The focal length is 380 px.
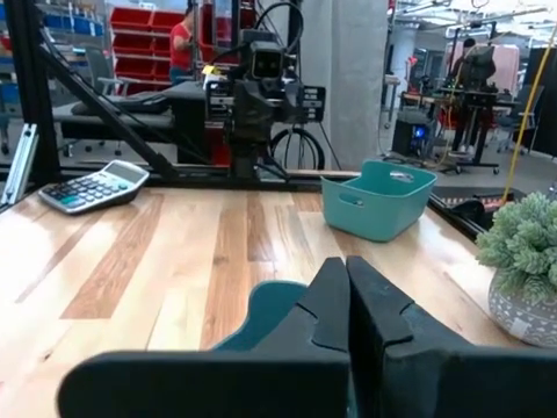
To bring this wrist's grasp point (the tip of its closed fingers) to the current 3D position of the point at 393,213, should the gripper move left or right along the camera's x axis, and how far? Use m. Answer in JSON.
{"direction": "right", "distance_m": 0.150}

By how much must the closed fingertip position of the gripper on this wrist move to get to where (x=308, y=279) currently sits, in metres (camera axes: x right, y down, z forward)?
(0.019, 0.066, 0.347)

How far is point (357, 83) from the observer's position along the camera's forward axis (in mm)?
2335

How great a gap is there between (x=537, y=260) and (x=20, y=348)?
449 millimetres

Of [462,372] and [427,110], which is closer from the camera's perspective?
[462,372]

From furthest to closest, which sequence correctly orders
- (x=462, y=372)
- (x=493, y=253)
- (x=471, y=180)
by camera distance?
(x=471, y=180) > (x=493, y=253) > (x=462, y=372)

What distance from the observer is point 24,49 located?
63.9 centimetres

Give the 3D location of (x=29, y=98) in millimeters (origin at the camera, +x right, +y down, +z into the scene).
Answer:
(-427, -191, 671)

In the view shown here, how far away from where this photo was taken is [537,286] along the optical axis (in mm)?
311

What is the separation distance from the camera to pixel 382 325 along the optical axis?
0.065 m

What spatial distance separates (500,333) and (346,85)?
2.165 m

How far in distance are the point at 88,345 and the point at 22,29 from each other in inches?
21.96

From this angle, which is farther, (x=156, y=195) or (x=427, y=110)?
(x=427, y=110)

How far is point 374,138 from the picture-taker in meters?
2.492

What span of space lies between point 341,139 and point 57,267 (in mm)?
2189

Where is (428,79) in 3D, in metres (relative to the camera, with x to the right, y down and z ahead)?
(1.930, -1.659, 4.696)

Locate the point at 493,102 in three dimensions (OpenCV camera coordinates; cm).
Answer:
(251.5, -124.1, 421.7)

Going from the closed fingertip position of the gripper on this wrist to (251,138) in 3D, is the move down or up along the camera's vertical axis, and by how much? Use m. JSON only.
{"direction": "up", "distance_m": 0.153}

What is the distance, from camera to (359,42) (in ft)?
7.337

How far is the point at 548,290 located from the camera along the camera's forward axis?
1.012 ft

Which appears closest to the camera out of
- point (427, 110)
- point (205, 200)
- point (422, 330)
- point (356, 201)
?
point (422, 330)

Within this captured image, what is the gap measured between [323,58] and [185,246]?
2015mm

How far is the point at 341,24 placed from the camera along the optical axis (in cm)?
218.8

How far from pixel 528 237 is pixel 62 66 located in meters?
0.736

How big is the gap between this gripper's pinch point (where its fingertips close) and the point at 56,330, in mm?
337

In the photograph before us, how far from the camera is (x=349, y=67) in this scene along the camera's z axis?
7.529 ft

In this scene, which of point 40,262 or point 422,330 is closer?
point 422,330
